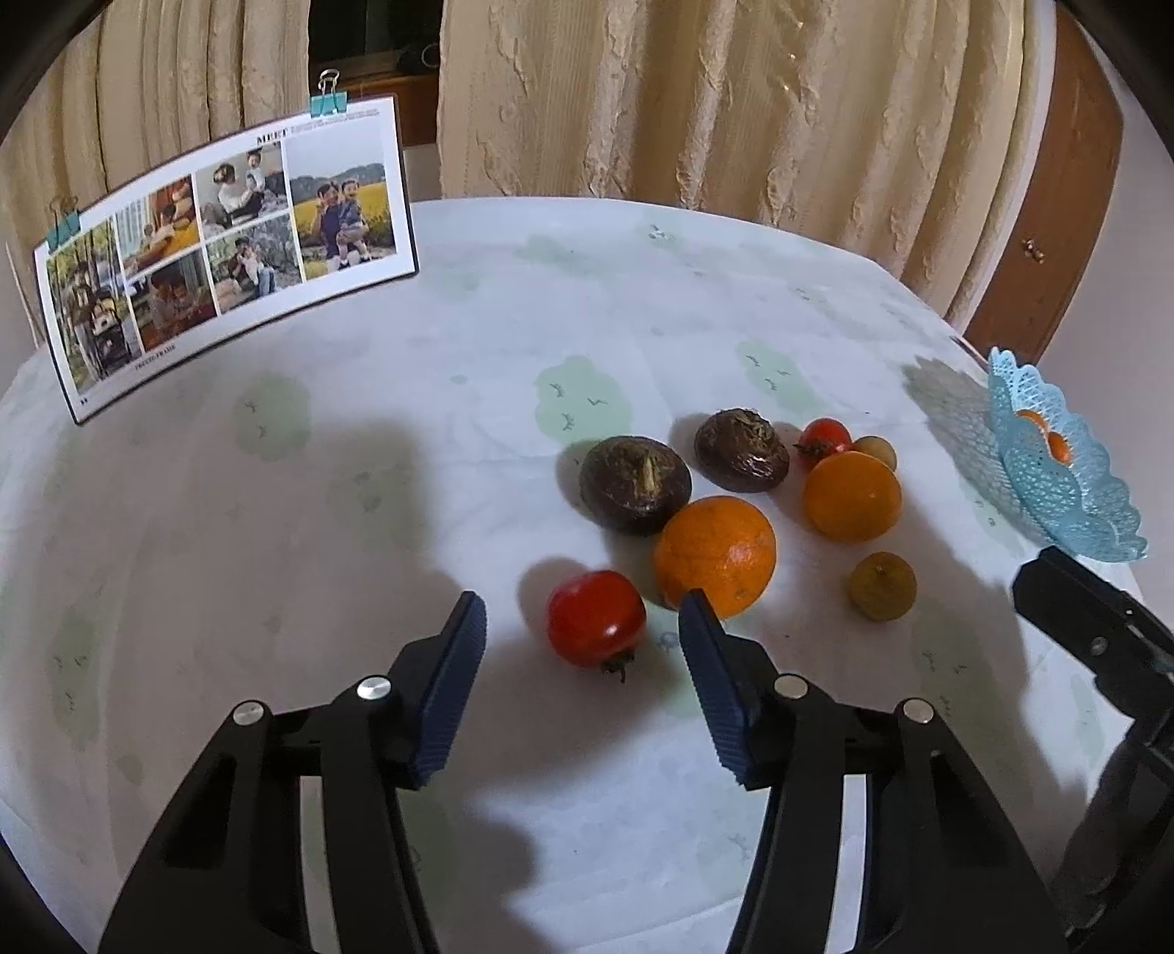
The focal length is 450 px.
Counting objects from the left edge of the photo, would the small red tomato near (596,614) be counted before the small orange near (850,492)? Yes
Seen from the camera, which direction should I sweep my arm to get from the small orange near (850,492) over to the small red tomato near (596,614): left or right? Left
